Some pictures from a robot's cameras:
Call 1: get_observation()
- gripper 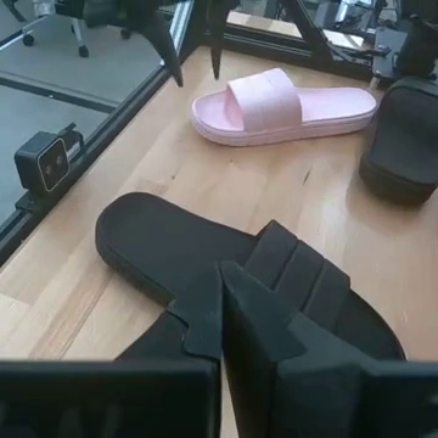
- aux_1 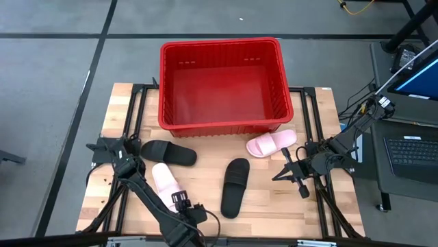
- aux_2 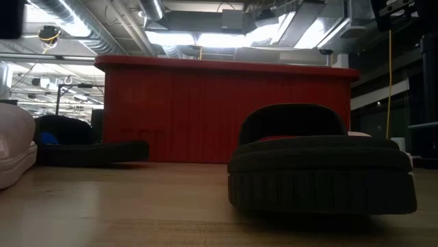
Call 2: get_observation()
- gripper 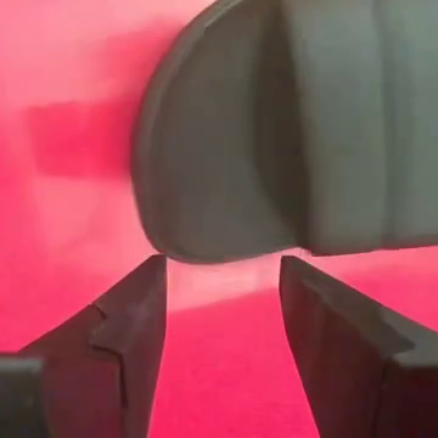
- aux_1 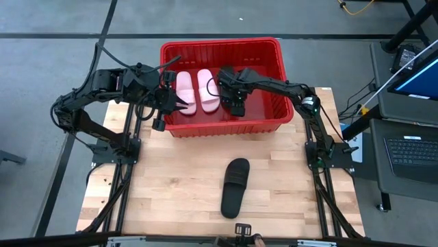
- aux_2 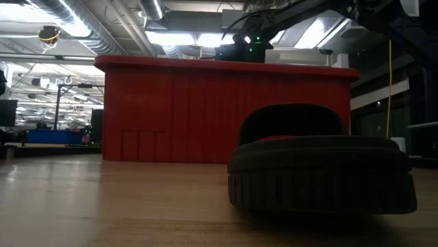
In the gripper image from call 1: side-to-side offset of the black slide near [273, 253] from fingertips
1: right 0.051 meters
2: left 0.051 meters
1: right 0.051 meters
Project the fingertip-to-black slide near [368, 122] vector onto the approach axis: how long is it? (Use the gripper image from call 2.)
0.020 meters
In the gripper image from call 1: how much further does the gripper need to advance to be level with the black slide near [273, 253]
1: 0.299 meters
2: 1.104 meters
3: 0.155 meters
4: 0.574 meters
3: 0.155 meters
